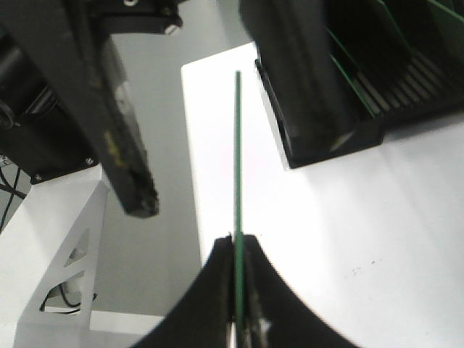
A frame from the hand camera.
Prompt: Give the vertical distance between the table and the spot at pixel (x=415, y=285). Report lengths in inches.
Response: 0.0 inches.

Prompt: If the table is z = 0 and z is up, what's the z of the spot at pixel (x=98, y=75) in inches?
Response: 9.6 inches.

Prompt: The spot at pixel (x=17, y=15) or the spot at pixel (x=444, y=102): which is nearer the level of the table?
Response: The spot at pixel (x=444, y=102).

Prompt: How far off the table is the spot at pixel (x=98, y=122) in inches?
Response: 9.3 inches.

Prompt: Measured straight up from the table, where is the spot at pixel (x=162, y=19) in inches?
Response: 9.1 inches.

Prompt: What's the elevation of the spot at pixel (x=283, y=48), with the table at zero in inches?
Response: 9.4 inches.

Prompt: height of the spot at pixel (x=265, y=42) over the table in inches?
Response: 9.5 inches.

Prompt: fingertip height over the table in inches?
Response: 7.3 inches.

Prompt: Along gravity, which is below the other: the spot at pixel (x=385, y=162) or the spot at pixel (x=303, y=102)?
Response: The spot at pixel (x=385, y=162).

